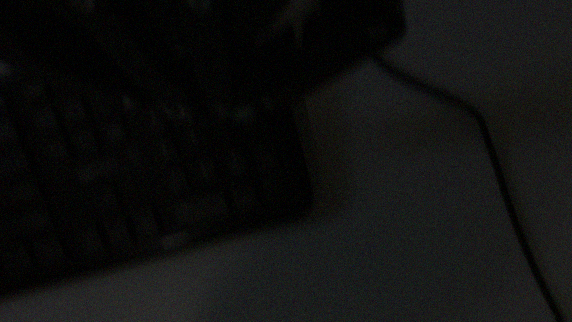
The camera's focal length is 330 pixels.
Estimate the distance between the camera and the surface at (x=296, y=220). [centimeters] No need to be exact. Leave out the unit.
21
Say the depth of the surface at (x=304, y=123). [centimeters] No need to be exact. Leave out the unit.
21
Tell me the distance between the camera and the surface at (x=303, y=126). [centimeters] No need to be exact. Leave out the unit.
21
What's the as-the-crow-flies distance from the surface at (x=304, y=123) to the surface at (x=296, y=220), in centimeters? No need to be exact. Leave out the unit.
6
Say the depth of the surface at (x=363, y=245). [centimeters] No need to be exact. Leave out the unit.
21
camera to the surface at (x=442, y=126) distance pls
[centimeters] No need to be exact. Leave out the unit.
20
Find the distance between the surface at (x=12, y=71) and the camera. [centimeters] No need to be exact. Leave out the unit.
20
